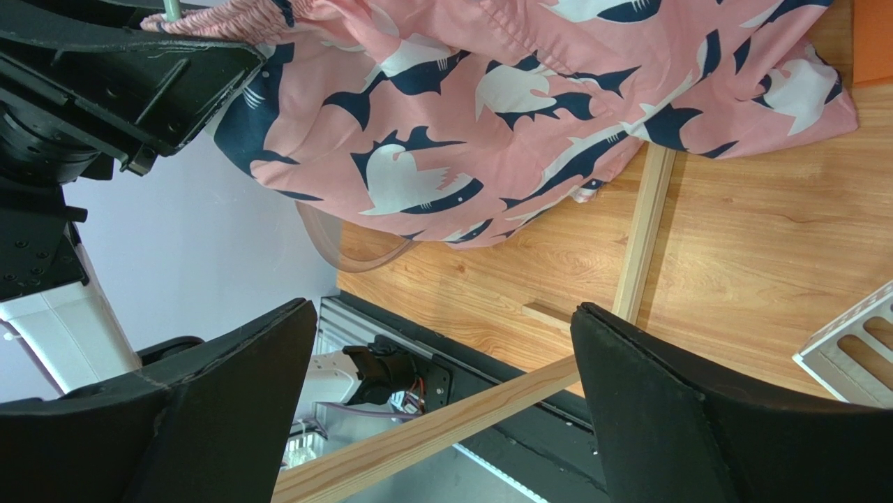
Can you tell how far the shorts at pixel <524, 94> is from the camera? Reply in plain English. 336 mm, roughly.
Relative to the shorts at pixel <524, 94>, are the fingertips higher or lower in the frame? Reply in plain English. In the frame, the fingertips appear lower than the shorts at pixel <524, 94>.
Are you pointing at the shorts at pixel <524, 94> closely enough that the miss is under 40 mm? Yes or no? No.
